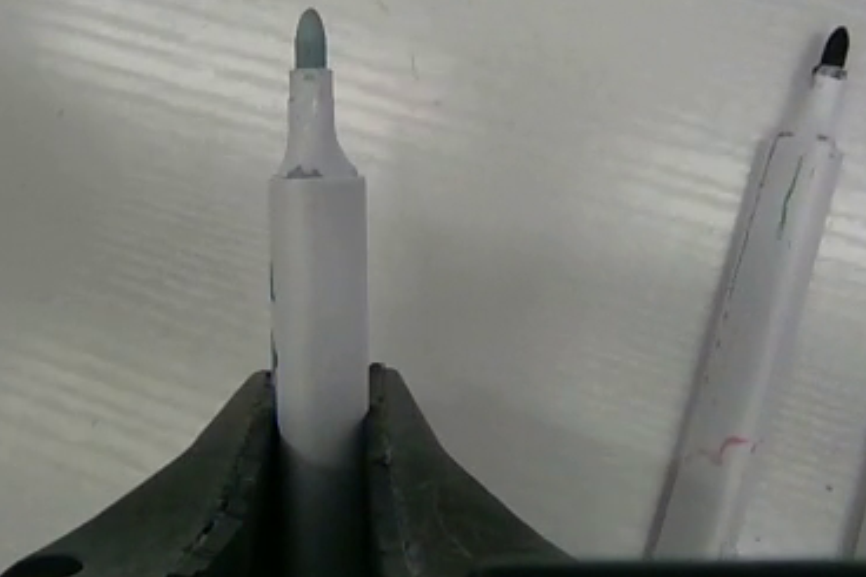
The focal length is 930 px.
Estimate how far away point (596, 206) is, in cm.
16.8
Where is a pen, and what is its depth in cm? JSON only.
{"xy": [749, 352], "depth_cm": 16.2}
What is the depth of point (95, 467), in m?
0.183
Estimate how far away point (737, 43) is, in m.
0.163
